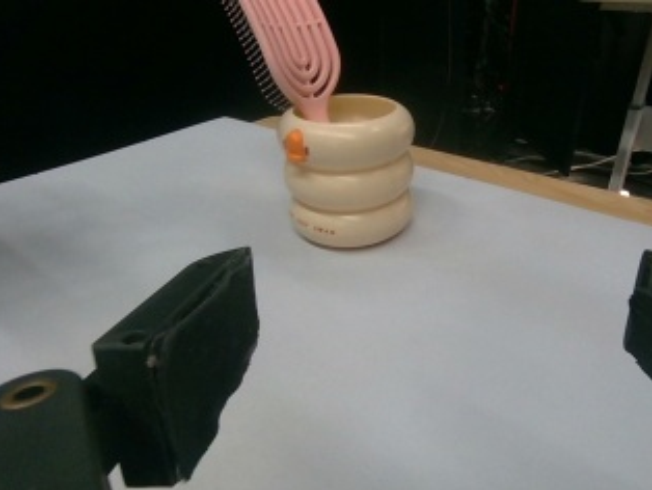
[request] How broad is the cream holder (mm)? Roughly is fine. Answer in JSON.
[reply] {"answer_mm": 94}
